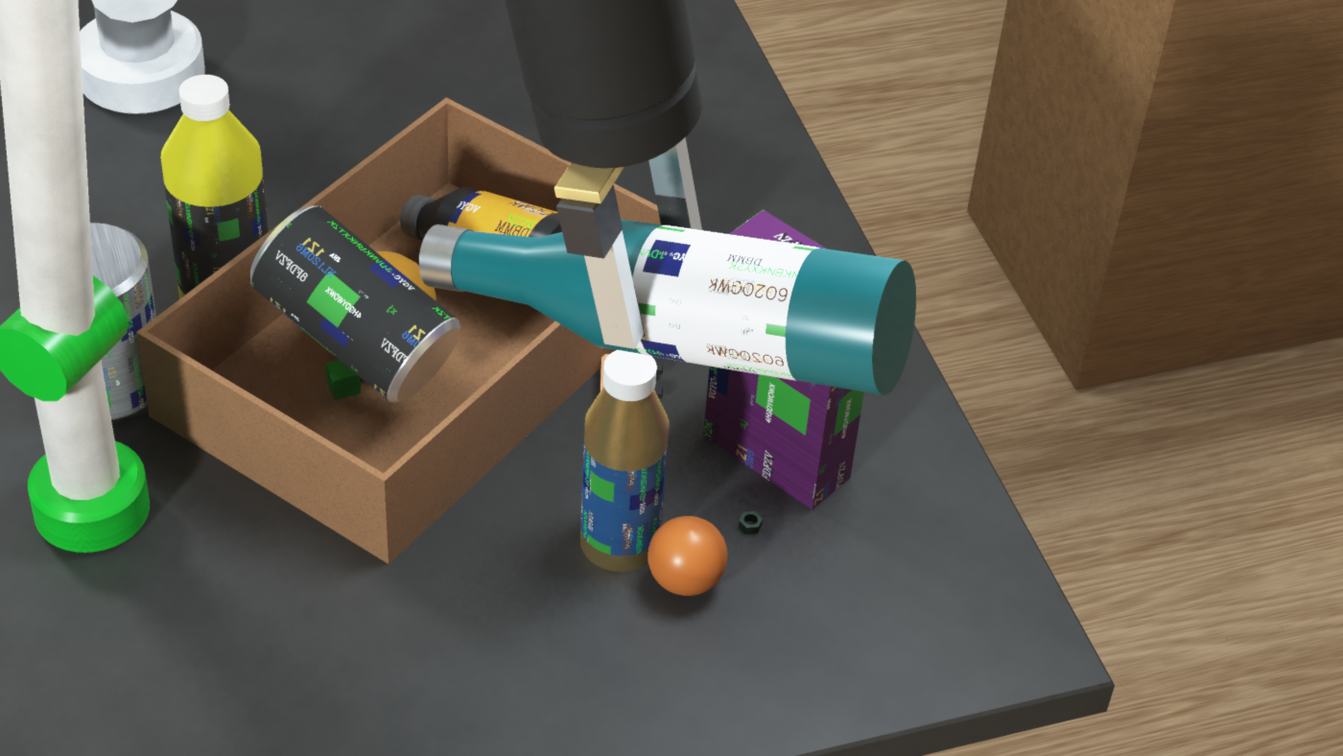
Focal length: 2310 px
depth from camera for the can seen at (354, 303)
about 140 centimeters
depth from camera for the bottle seen at (624, 464)
about 134 centimeters
depth from camera for the block seen at (341, 380)
about 148 centimeters
depth from camera for pixel (1325, 592)
about 227 centimeters
depth from camera for pixel (1233, 29)
about 214 centimeters
